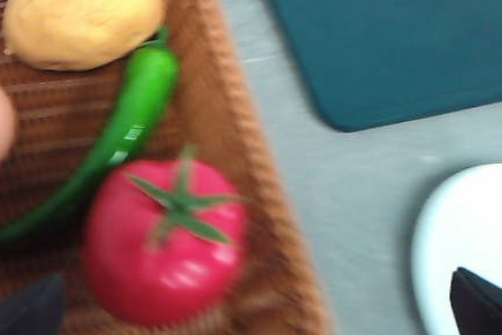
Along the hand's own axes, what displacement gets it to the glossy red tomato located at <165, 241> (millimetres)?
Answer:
Left: 43 millimetres, then down: 44 millimetres, then forward: 100 millimetres
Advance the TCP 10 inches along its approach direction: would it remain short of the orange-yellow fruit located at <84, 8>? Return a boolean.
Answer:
False
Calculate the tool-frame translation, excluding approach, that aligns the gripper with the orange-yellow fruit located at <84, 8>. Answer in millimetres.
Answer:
Left: 97 millimetres, then up: 48 millimetres
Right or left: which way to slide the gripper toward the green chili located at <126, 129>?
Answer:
Left
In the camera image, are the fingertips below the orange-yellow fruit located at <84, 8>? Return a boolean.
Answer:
True
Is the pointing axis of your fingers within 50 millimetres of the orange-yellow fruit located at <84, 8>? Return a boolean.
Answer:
False
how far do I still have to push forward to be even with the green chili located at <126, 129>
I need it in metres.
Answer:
0.177 metres
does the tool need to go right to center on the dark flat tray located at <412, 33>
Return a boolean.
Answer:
True
